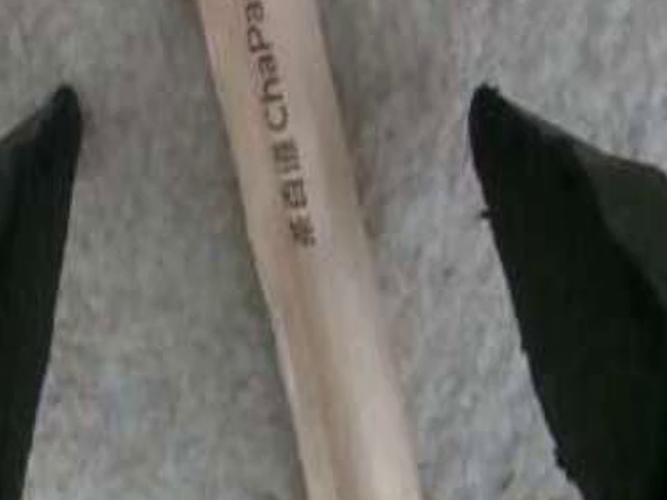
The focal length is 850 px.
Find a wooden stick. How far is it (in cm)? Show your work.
Pixel: (266, 129)
Opposite edges: (226, 132), (338, 106)
Size in the image = sqrt((338 - 226)**2 + (132 - 106)**2) = 115 px
True size ~ 1.6 cm
Distance = focal length * true size / size in the image = 850 * 1.6 / 115 = 11.8 cm
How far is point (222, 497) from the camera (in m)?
0.142
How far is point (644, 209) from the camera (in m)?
0.094
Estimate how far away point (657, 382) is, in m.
0.084
